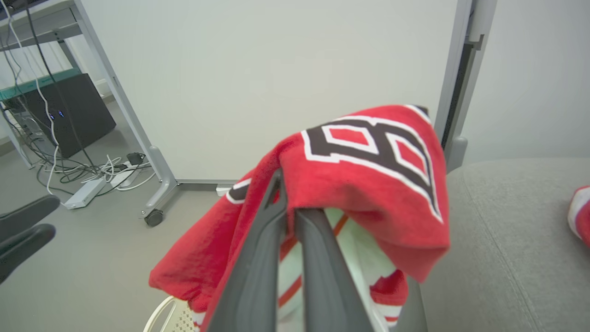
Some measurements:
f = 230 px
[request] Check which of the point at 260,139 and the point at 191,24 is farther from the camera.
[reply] the point at 260,139
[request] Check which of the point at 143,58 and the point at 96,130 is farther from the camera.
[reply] the point at 96,130
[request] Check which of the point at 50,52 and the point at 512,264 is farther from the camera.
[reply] the point at 50,52
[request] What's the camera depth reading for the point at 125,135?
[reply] about 175.1 centimeters
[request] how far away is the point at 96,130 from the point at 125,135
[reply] about 28.0 centimeters
